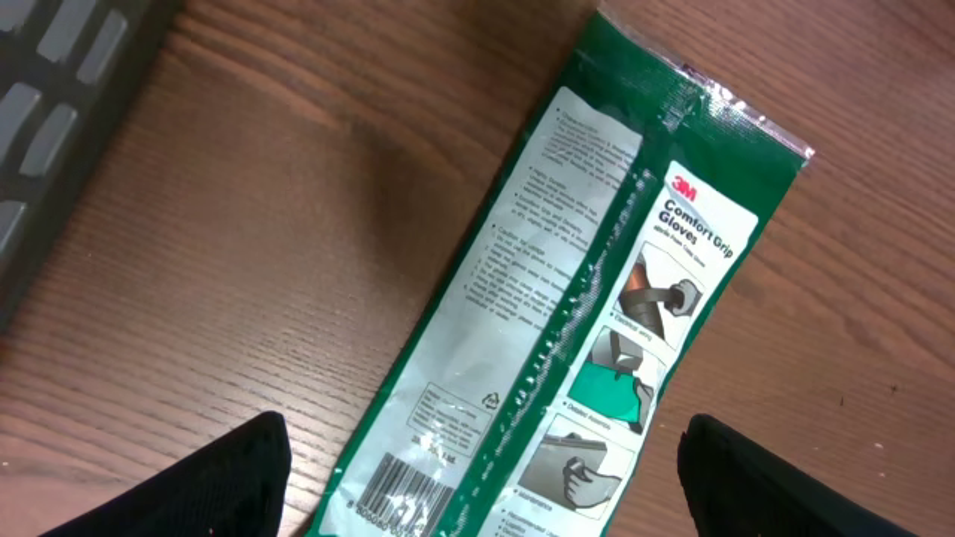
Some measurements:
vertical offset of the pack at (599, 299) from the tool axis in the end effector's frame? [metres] It's 0.043 m down in the gripper's frame.
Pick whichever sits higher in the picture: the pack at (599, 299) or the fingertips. In the picture, the pack at (599, 299) appears higher than the fingertips.
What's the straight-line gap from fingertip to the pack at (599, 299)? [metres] It measures 0.151 m.
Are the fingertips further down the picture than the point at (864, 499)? No.
